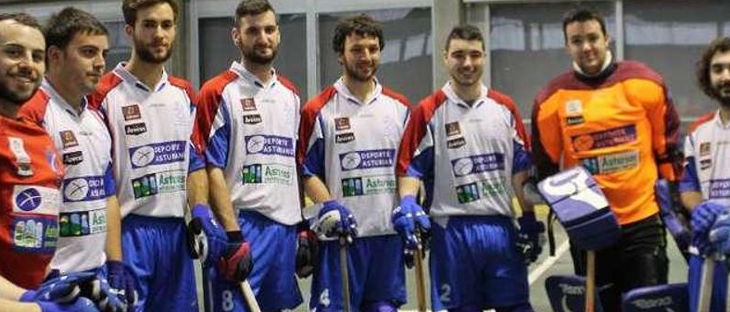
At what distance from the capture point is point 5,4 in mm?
14938

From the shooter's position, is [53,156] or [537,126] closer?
[53,156]

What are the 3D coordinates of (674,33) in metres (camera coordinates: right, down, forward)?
(3.65, -1.44, 11.73)

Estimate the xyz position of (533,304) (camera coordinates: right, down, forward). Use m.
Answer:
(1.13, 0.99, 6.73)

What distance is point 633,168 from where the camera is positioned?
394 centimetres

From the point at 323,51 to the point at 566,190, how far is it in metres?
9.77

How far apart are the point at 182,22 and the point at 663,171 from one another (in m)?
10.6

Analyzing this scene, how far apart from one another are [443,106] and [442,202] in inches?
16.0

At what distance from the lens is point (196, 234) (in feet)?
12.0

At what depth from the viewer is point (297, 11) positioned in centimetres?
1331

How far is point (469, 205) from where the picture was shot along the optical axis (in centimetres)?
415

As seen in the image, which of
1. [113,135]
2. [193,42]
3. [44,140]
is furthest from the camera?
[193,42]

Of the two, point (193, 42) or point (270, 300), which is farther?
point (193, 42)

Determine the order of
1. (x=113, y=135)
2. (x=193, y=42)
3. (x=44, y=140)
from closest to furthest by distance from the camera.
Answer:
(x=44, y=140) → (x=113, y=135) → (x=193, y=42)

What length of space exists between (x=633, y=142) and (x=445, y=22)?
8.55 m

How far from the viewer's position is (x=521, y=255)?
4.09m

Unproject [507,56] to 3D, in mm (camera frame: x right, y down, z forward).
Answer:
(1766, -1242, 12467)

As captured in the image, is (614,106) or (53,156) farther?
(614,106)

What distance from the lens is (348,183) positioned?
4318 mm

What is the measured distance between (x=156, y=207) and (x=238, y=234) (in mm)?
328

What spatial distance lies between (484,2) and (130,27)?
894 cm

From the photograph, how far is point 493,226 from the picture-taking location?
411 centimetres

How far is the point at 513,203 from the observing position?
4332 mm
